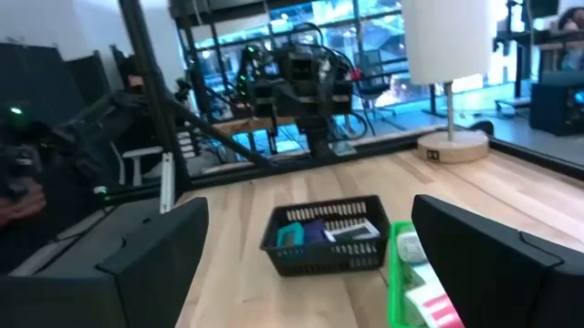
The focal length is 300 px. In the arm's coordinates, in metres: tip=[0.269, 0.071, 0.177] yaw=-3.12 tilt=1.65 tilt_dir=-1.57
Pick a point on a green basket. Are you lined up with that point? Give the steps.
Green basket: pixel (395, 282)
Where the gripper would land if it went straight down: below the image
Offset right in the image ≈ 0.052 m
Offset up in the image ≈ 0.126 m
Image right, in the arm's axes = (cos(yaw), sin(yaw)) = (cos(-3.12), sin(-3.12)) = (-1.000, -0.022)
Image up, in the arm's axes = (-sin(yaw), cos(yaw)) = (0.022, -1.000)
Move = offset right × image right + offset up × image up = 0.052 × (-1.000, -0.022) + 0.126 × (0.022, -1.000) = (-0.049, -0.127) m
Goal = tip + move = (0.269, 0.071) + (-0.049, -0.127) = (0.220, -0.056) m
Length of the move = √((-0.049)² + (-0.127)²) = 0.136 m
Lined up (within 0.02 m)? 0.136 ≥ 0.02, so no
